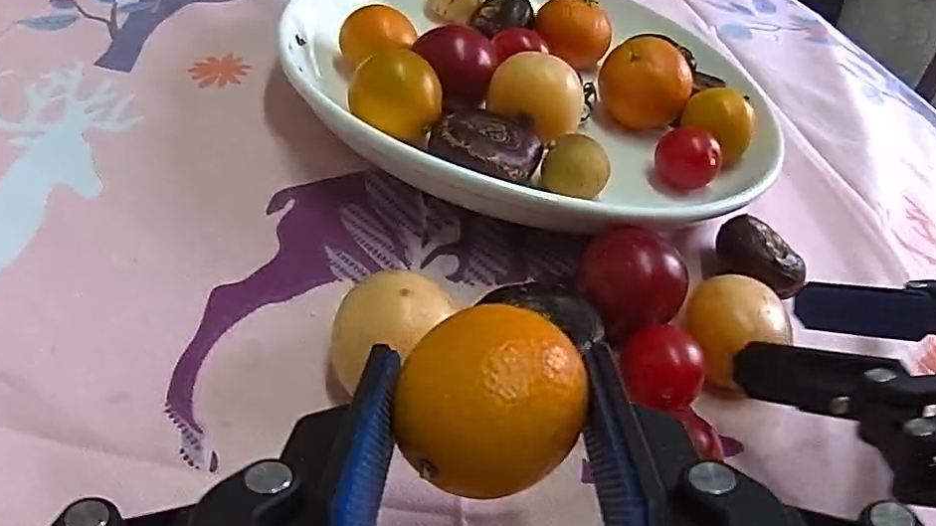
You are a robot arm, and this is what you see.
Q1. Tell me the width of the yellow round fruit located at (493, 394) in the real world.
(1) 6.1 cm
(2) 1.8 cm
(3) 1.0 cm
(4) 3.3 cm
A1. 4

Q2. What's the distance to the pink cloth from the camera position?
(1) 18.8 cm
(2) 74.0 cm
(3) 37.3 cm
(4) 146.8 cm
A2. 1

